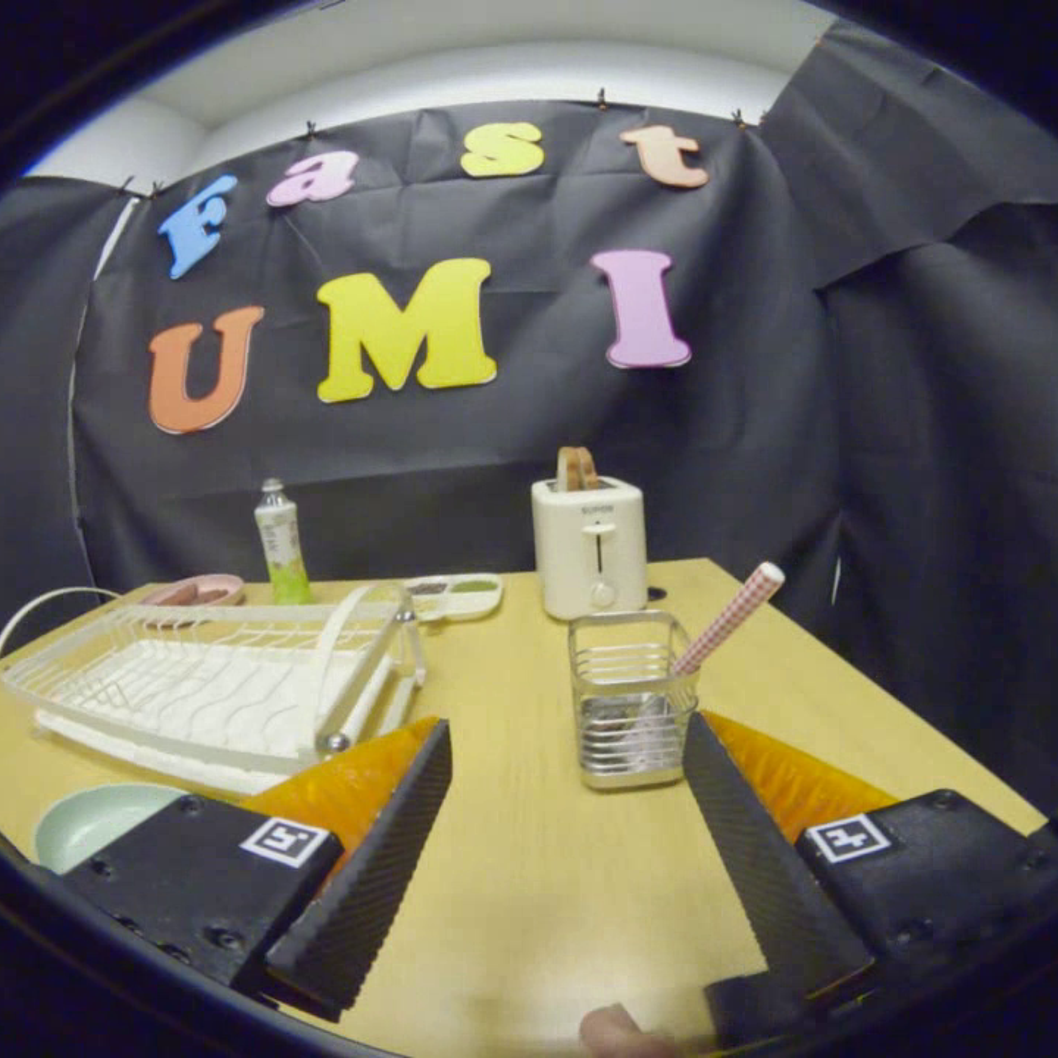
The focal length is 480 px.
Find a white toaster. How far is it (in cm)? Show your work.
Location: (587, 523)
Edges: (536, 551), (644, 543)
Span in pixels = √((644 - 536)² + (551 - 543)²) = 108 px
Real span ≈ 12.6 cm
Depth = focal length × real span / span in pixels = 480 × 12.6 / 108 = 56.0 cm
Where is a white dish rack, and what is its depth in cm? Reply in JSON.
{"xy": [213, 692], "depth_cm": 33.7}
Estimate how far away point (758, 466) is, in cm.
88.6
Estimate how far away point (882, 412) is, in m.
0.719
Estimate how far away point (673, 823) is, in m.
0.220
